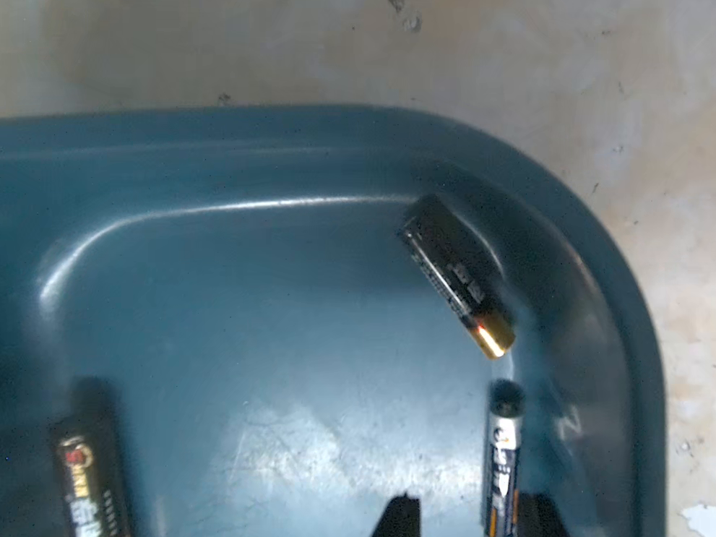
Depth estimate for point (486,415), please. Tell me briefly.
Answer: About 14.3 cm.
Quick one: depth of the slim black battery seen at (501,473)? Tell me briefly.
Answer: Looks like 14.4 cm.
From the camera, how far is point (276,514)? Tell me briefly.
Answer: It's 15.6 cm away.
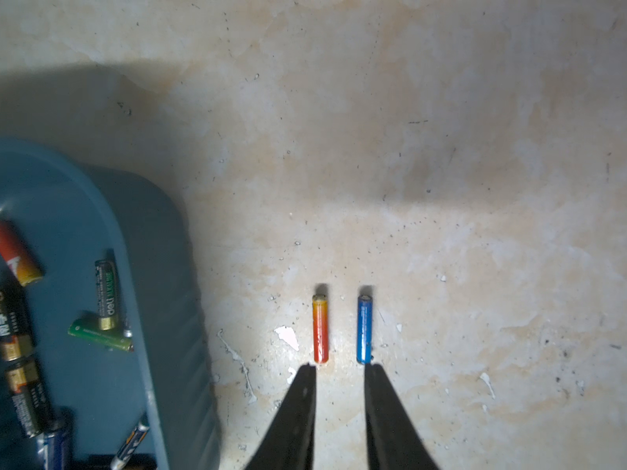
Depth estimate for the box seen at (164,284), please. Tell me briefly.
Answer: About 14.4 cm.
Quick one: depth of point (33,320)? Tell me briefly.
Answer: Looks like 19.6 cm.
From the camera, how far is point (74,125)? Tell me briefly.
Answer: It's 17.9 cm away.
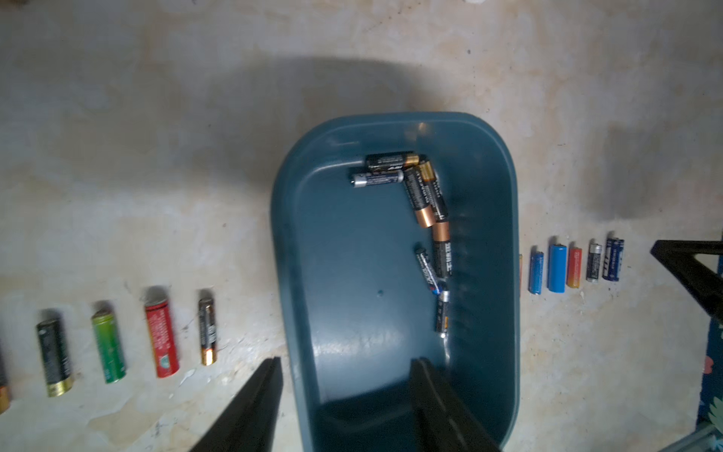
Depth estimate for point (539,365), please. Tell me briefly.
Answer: About 29.2 cm.
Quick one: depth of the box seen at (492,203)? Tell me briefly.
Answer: Looks like 18.9 cm.
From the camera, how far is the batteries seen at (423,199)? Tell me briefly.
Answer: It's 21.0 cm away.
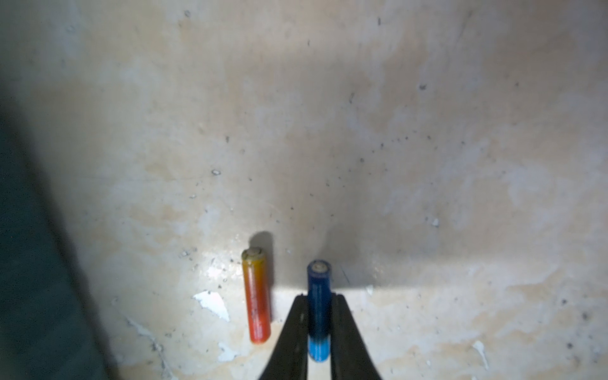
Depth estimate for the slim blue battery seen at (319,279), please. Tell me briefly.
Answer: About 8.5 cm.
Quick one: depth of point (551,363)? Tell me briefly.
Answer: Looks like 11.8 cm.
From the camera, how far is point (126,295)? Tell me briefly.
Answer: It's 10.3 cm away.
